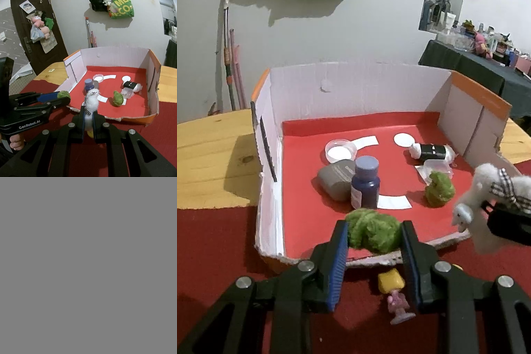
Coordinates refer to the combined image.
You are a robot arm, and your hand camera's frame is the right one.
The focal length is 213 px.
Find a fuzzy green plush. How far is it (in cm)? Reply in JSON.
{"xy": [372, 231], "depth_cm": 10.8}
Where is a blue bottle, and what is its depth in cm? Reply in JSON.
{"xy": [366, 182], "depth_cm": 19.0}
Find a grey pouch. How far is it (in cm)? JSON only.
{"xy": [335, 177], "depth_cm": 22.2}
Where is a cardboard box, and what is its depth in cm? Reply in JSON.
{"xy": [360, 85], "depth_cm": 28.2}
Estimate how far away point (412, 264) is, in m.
0.082
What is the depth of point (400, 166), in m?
0.279
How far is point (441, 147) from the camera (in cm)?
28.6
